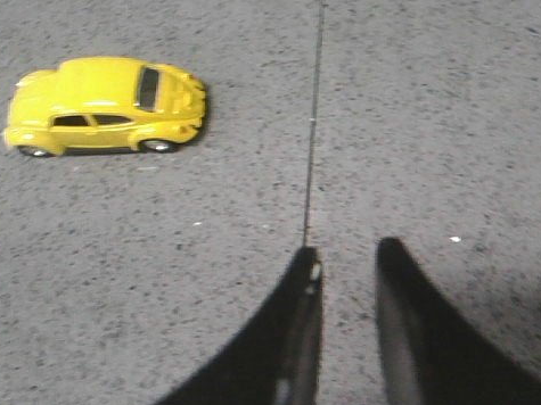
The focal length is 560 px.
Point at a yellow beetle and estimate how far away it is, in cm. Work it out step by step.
Location: (100, 102)
Edges: (9, 109), (205, 101)
Apparent size = √((205 - 9)² + (109 - 101)²) = 196 px
True size ≈ 10.1 cm
Depth = focal length · true size / apparent size = 560 · 10.1 / 196 = 28.9 cm
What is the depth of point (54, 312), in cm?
26.9
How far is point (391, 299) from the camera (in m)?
0.091
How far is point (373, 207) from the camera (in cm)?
27.9
